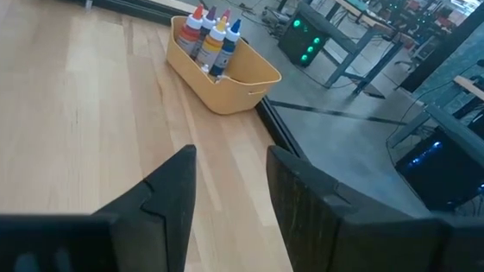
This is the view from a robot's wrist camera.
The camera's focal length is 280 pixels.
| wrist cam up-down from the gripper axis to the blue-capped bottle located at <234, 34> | up: 0.011 m |
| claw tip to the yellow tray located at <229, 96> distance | 0.349 m |
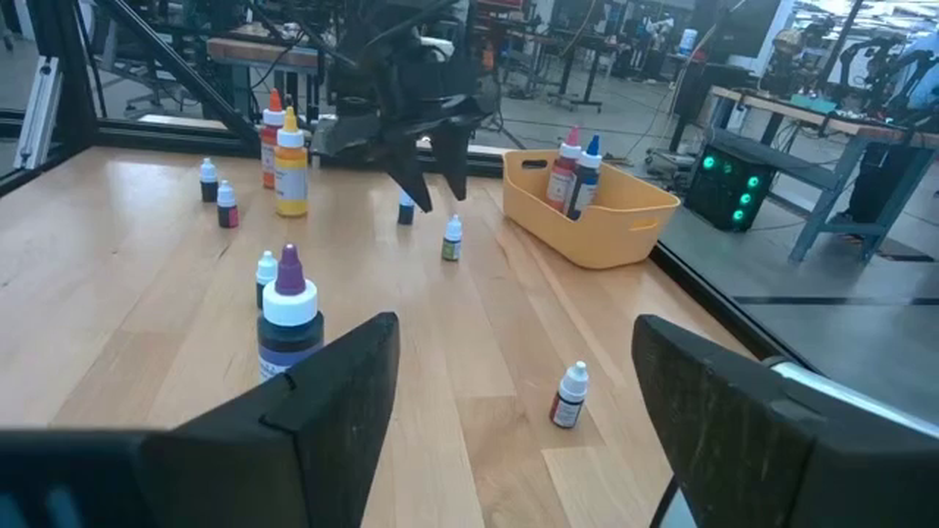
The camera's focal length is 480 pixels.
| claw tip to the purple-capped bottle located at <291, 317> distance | 0.165 m |
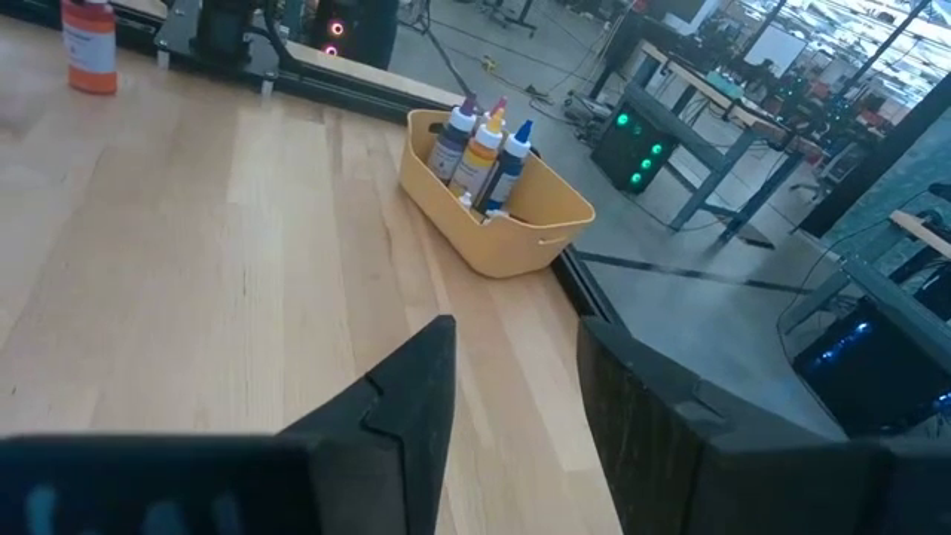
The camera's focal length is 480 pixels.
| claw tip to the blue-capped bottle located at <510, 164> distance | 0.439 m |
